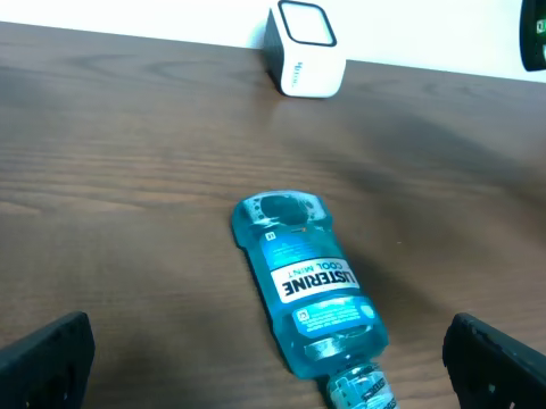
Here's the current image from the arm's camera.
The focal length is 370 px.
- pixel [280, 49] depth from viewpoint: 47cm
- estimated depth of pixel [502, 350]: 7cm
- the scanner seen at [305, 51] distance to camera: 46cm
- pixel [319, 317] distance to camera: 22cm
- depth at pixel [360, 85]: 57cm
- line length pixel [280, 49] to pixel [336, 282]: 34cm
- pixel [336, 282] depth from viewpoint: 24cm
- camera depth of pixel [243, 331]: 24cm
